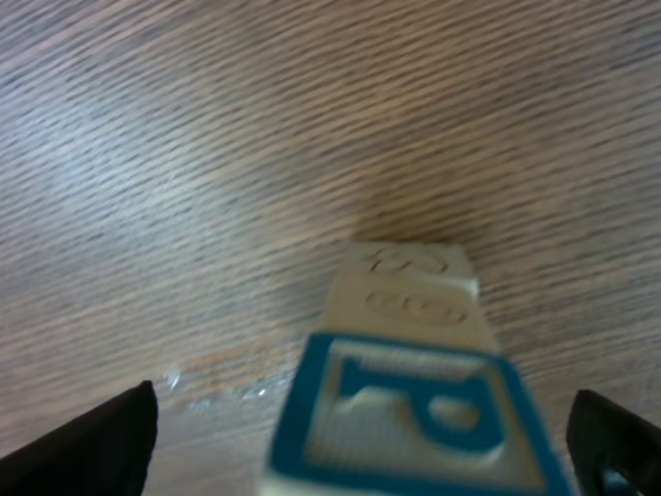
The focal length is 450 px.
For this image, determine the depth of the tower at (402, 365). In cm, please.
Roughly 6.0 cm.
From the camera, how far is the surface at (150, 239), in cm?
Roughly 13.4 cm.
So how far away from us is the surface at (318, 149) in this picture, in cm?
Roughly 11.9 cm.
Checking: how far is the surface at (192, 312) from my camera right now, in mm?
Roughly 139 mm.
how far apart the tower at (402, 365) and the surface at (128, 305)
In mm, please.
Roughly 109 mm.
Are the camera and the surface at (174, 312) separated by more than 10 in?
No.
